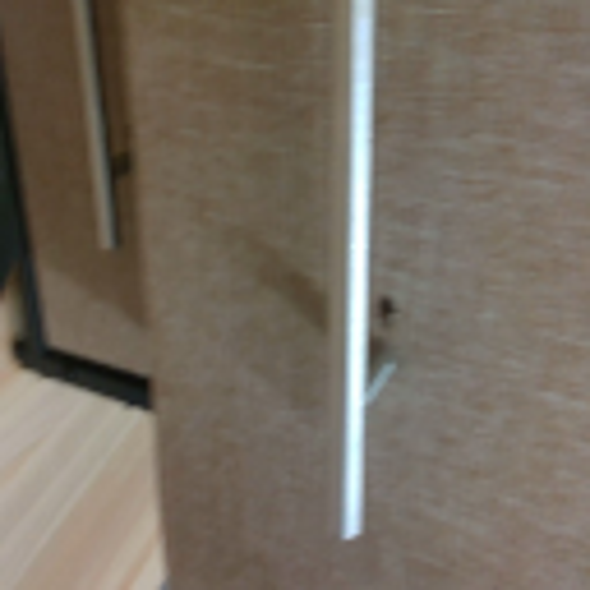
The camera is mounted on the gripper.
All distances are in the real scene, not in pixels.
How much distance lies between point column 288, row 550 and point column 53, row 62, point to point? 0.300 meters.
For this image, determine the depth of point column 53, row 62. 0.393 meters.
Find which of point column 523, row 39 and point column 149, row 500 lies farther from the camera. Point column 149, row 500.
